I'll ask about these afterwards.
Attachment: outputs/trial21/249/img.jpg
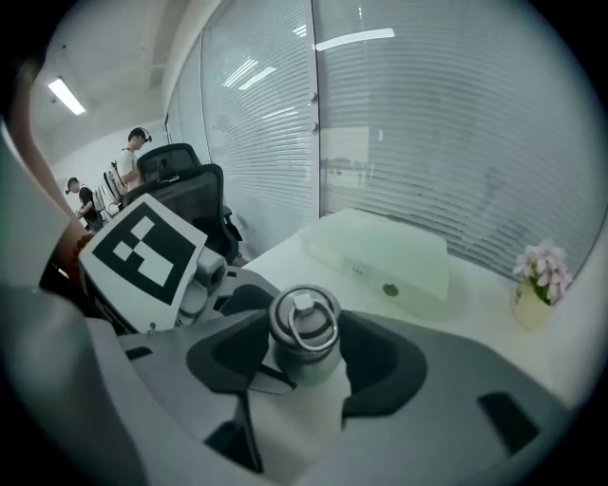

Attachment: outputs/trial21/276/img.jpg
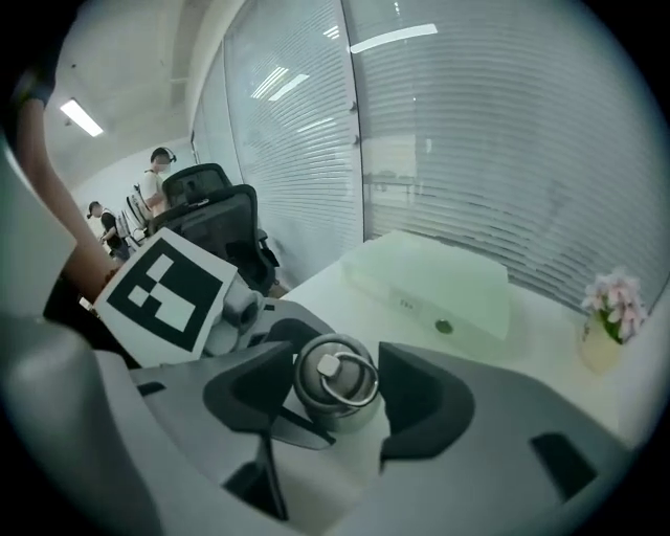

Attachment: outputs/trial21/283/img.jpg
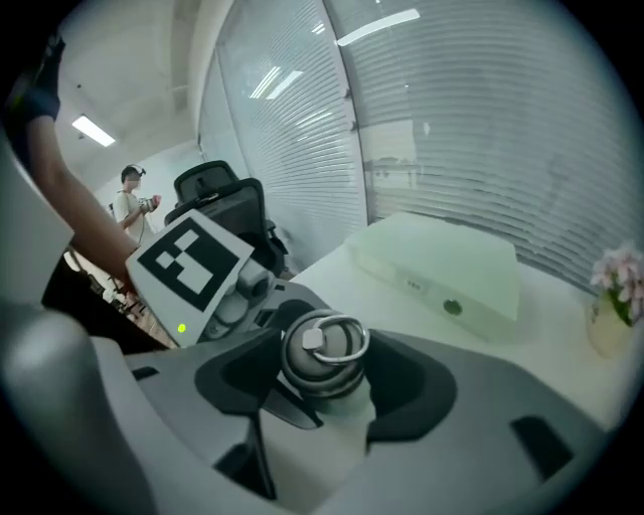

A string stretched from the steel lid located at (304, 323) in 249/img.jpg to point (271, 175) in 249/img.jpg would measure 0.718 meters.
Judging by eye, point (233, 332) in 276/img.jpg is 0.097 meters from the camera.
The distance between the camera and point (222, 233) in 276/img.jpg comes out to 0.646 meters.
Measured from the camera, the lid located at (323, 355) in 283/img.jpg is 0.077 meters away.
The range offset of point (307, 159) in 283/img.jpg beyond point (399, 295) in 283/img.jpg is 0.364 meters.
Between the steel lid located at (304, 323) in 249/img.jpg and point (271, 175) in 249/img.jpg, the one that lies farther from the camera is point (271, 175) in 249/img.jpg.
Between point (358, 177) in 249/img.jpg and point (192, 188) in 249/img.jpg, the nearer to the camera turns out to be point (358, 177) in 249/img.jpg.
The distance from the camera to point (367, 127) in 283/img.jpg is 0.358 meters.
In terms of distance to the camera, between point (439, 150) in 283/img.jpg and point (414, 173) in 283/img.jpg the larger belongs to point (414, 173) in 283/img.jpg.
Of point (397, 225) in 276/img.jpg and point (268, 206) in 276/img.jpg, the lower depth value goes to point (397, 225) in 276/img.jpg.
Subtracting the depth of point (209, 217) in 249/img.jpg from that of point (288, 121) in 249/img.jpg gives -0.267 meters.
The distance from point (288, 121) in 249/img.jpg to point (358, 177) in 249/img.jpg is 0.358 meters.
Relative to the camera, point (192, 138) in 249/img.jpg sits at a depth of 1.069 meters.
